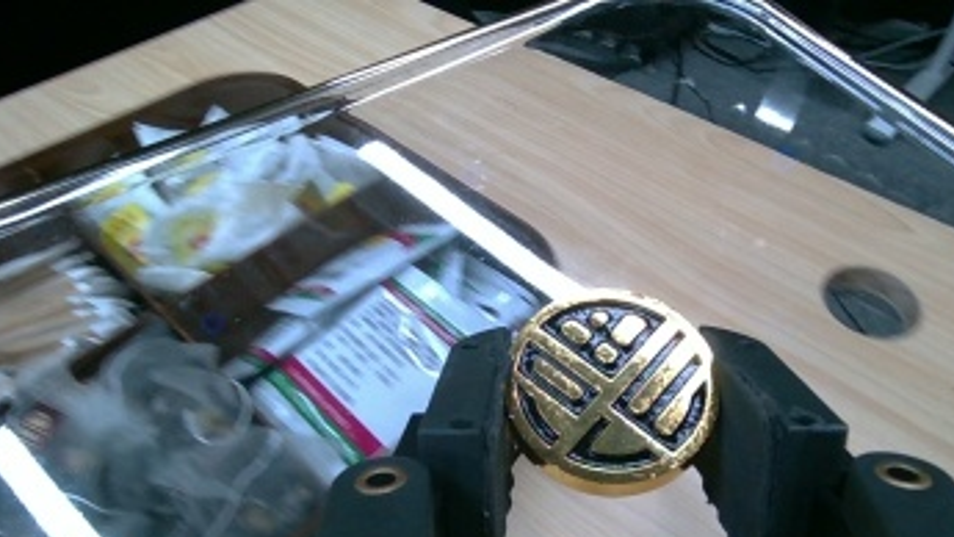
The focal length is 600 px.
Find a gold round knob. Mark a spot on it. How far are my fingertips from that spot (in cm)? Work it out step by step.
Where the fingertips would meet: at (599, 366), depth ≈ 11.2 cm
Gold round knob: at (612, 394), depth ≈ 9.1 cm
Ahead = object depth − fingertip depth = 9.1 − 11.2 = -2.1 cm
Right of the fingertips ≈ 0.0 cm
Down from the fingertips ≈ 0.3 cm
Distance = √(ahead² + right² + down²) = √((-2.1)² + 0.0² + 0.3²) = 2.1 cm
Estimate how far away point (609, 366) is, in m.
0.093
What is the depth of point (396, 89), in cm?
43.3
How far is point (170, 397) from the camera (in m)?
0.207
